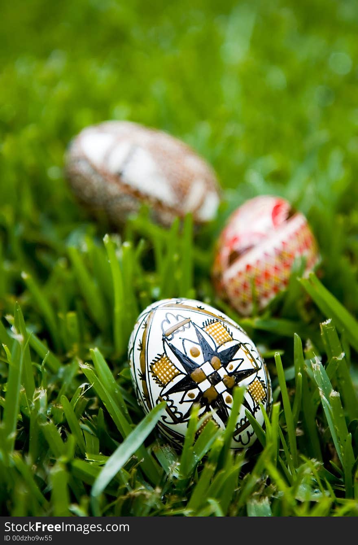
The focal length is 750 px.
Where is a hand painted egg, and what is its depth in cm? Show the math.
Pixel: (140, 173)
Edge pixels: (67, 153), (218, 196)
Apparent span = sqrt((218 - 67)**2 + (196 - 153)**2) = 157 px
Physical span ~ 7.5 cm
Depth = focal length * physical span / apparent span = 750 * 7.5 / 157 = 35.8 cm
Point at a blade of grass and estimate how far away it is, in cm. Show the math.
Pixel: (287, 409)
Edge pixels: (277, 352), (296, 466)
Apparent span = sqrt((296 - 277)**2 + (466 - 352)**2) = 116 px
Physical span ~ 3.9 cm
Depth = focal length * physical span / apparent span = 750 * 3.9 / 116 = 25.2 cm
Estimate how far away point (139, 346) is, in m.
0.26
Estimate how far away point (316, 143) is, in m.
0.45
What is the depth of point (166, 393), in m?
0.25
